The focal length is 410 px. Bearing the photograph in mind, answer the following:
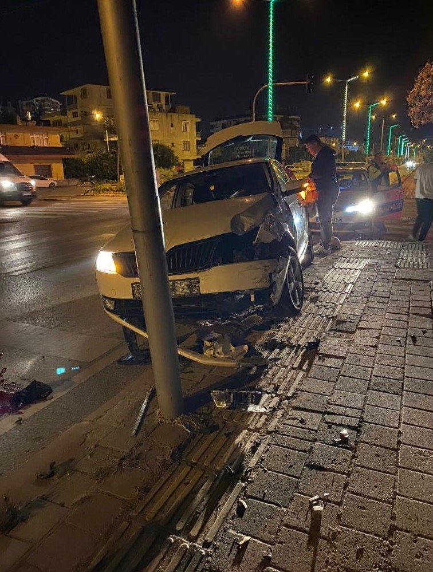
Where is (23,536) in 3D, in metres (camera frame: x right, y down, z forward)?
(-1.03, 1.34, 2.20)

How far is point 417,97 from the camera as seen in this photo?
23250mm

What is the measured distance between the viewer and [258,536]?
2.08 meters

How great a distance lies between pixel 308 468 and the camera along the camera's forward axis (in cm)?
251

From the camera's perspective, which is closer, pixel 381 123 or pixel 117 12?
pixel 117 12

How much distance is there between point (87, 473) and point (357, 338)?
9.68 feet

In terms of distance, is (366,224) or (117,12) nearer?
(117,12)

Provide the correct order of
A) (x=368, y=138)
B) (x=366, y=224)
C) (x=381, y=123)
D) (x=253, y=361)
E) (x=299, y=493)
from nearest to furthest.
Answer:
1. (x=299, y=493)
2. (x=253, y=361)
3. (x=366, y=224)
4. (x=368, y=138)
5. (x=381, y=123)

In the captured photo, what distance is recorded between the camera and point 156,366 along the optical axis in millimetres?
2922

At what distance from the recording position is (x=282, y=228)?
186 inches

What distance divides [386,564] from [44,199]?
32.1m

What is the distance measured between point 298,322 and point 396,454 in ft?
7.90

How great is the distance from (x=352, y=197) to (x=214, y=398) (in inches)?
324

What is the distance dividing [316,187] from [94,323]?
5.02 metres

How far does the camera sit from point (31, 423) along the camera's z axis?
3273 millimetres

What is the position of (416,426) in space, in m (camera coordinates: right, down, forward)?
(1.38, 0.97, 2.84)

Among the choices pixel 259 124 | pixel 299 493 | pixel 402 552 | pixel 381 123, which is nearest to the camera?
pixel 402 552

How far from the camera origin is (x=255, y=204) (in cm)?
466

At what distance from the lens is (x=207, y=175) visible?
5910 millimetres

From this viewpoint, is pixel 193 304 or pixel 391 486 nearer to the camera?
pixel 391 486

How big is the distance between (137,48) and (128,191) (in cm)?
80

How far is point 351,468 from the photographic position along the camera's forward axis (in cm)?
249

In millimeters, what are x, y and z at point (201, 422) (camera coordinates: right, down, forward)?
(-113, 1016, 3066)
